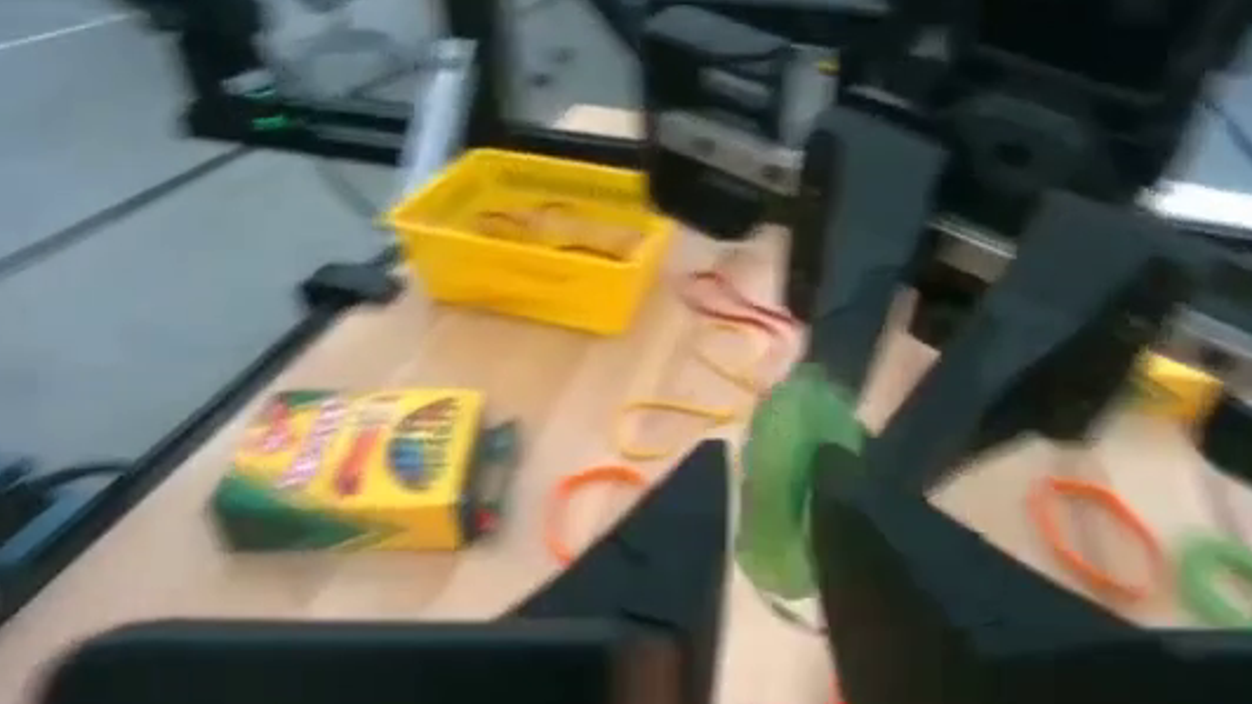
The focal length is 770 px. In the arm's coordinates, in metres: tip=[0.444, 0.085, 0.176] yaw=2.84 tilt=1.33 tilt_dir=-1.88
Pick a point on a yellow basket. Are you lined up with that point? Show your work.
Yellow basket: pixel (540, 283)
Spot straight below the gripper: (782, 468)
Offset right in the image ≈ -0.100 m
Offset up in the image ≈ 0.291 m
Image right, in the arm's axes = (cos(yaw), sin(yaw)) = (cos(2.84), sin(2.84)) = (-0.955, 0.297)
Image up, in the arm's axes = (-sin(yaw), cos(yaw)) = (-0.297, -0.955)
Move = offset right × image right + offset up × image up = -0.100 × (-0.955, 0.297) + 0.291 × (-0.297, -0.955) = (0.009, -0.308) m
Goal = tip + move = (0.444, 0.085) + (0.009, -0.308) = (0.453, -0.223) m
Length of the move = √(0.009² + (-0.308)²) = 0.308 m
Lined up (within 0.02 m)? 0.308 ≥ 0.02, so no
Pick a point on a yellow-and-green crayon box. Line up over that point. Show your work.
Yellow-and-green crayon box: pixel (363, 474)
Spot straight below the gripper: (782, 468)
Offset right in the image ≈ -0.146 m
Offset up in the image ≈ 0.147 m
Image right, in the arm's axes = (cos(yaw), sin(yaw)) = (cos(2.84), sin(2.84)) = (-0.955, 0.297)
Image up, in the arm's axes = (-sin(yaw), cos(yaw)) = (-0.297, -0.955)
Move = offset right × image right + offset up × image up = -0.146 × (-0.955, 0.297) + 0.147 × (-0.297, -0.955) = (0.096, -0.184) m
Goal = tip + move = (0.444, 0.085) + (0.096, -0.184) = (0.540, -0.099) m
Length of the move = √(0.096² + (-0.184)²) = 0.208 m
Lined up already (within 0.02 m)? 0.208 ≥ 0.02, so no
